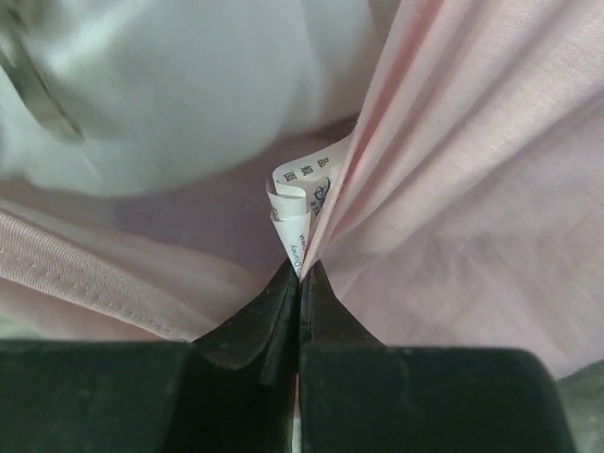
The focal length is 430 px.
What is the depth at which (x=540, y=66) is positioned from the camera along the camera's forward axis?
0.134 m

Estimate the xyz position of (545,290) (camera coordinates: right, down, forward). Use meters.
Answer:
(0.092, 0.024, 0.157)

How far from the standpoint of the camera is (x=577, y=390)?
0.546 feet

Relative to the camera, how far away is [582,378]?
0.167 meters

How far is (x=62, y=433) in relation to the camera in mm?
31

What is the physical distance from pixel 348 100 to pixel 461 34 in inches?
1.94

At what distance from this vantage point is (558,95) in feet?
0.445

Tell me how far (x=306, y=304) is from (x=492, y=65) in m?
0.095

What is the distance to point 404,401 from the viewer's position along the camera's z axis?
31 millimetres

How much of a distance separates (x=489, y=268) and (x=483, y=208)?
23mm

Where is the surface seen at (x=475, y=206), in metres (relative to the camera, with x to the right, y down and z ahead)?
(0.065, -0.007, 0.158)

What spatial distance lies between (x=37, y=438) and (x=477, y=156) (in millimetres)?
135

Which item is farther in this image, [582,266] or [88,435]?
[582,266]

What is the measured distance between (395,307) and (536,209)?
0.064m

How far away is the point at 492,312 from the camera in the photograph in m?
0.158

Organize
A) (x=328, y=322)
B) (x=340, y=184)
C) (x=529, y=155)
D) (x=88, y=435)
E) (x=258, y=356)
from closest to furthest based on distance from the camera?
(x=88, y=435)
(x=258, y=356)
(x=328, y=322)
(x=340, y=184)
(x=529, y=155)

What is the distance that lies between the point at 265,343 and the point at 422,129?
86mm

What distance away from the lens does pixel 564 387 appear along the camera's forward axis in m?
0.168

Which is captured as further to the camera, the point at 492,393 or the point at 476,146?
the point at 476,146

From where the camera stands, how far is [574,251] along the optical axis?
0.506 feet

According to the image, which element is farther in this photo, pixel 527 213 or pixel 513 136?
pixel 527 213

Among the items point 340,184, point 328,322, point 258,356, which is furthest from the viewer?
point 340,184

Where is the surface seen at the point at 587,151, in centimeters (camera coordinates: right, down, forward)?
(10.2, -2.7, 14.7)
